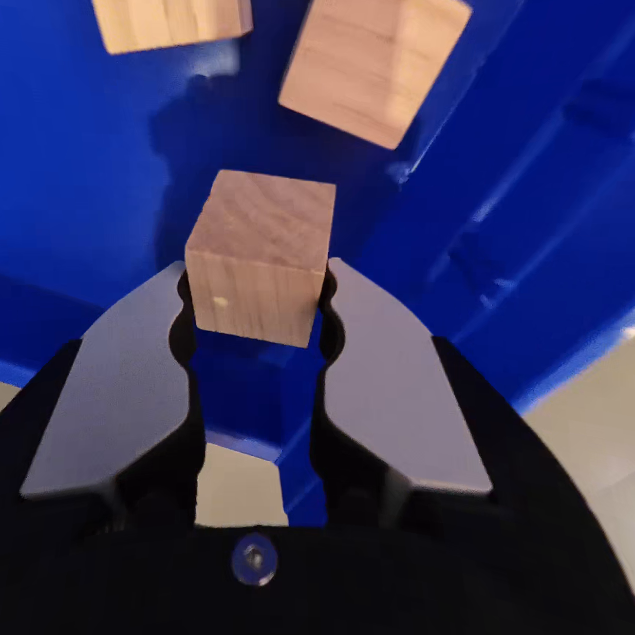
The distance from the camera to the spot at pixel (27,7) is 11.6cm.
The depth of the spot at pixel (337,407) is 7.9cm.
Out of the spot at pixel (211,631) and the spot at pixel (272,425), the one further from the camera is the spot at pixel (272,425).
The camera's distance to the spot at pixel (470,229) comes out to 12.8cm.
